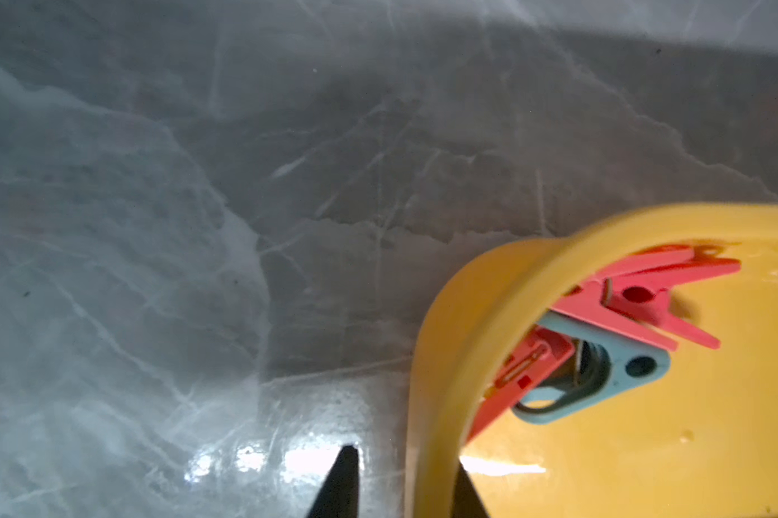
> is it lined up with the red clothespin seen at (541, 353) within 3cm or not
Return a boolean.
false
> How much reach is still needed along the approach axis to get level with the red clothespin seen at (541, 353) in centimetres?
2.4cm
